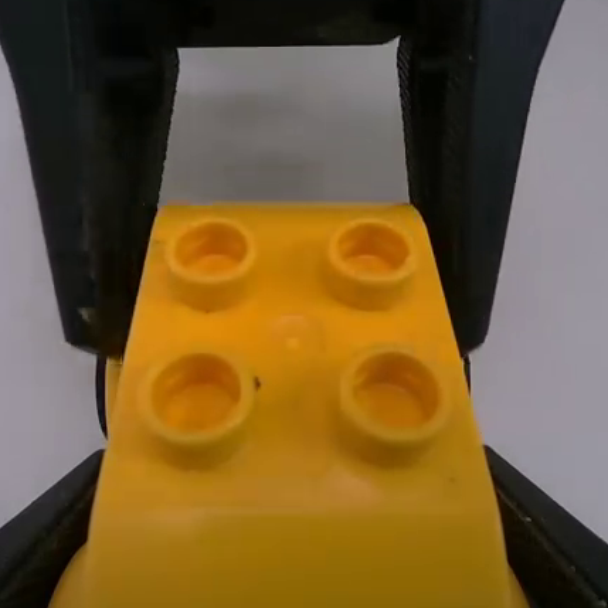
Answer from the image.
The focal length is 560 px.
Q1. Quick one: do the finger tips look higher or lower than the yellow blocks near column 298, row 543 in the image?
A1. Higher.

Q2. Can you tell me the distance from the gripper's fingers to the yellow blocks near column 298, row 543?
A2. 5.2cm.

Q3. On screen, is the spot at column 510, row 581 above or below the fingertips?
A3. Below.

